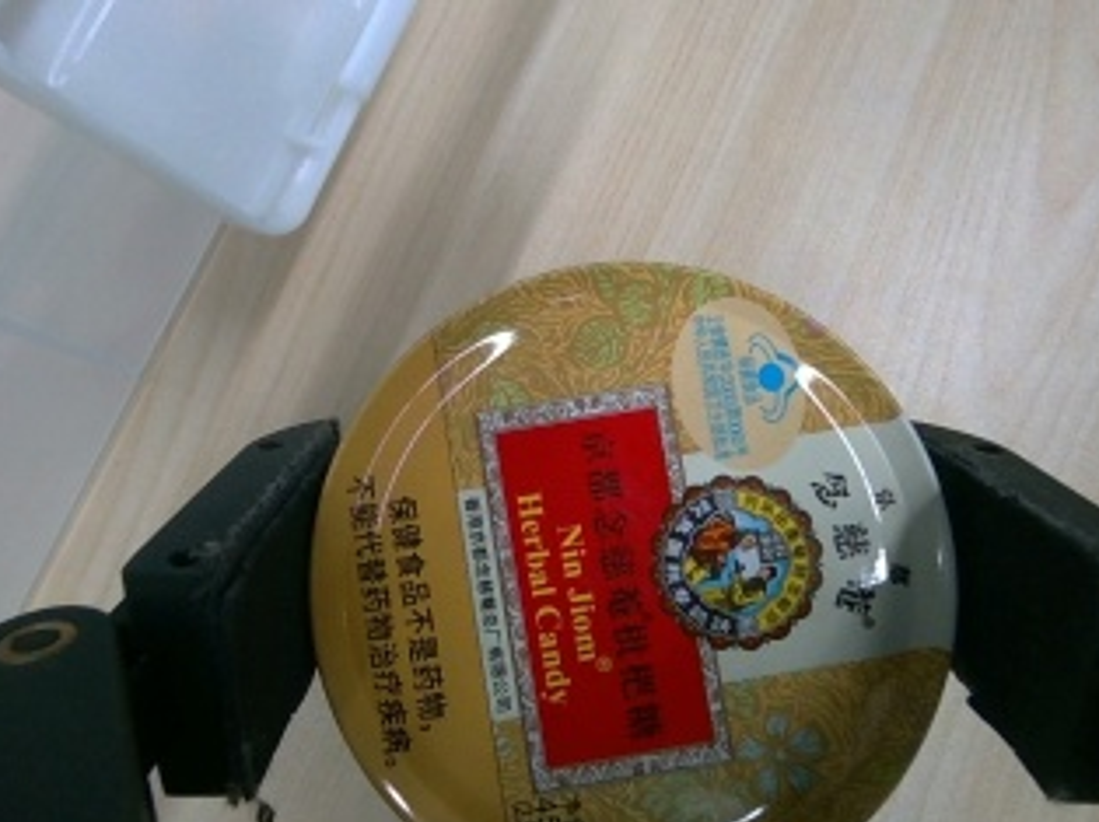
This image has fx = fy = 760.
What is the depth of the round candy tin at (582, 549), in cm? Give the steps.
Physical span ≈ 6.4 cm
Edges: (316, 549), (946, 549)
Apparent span = 946 - 316 = 630 px
Distance = focal length · physical span / apparent span = 760 · 6.4 / 630 = 7.7 cm
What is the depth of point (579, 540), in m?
0.075
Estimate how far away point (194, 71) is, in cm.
9.8
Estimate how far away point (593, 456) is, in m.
0.076
